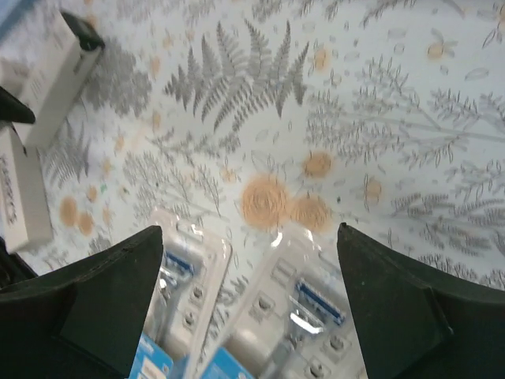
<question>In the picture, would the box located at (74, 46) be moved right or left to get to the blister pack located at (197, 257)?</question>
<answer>right</answer>
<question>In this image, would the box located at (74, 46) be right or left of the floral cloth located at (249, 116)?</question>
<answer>left</answer>
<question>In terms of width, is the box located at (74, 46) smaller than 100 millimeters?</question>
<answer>Yep</answer>
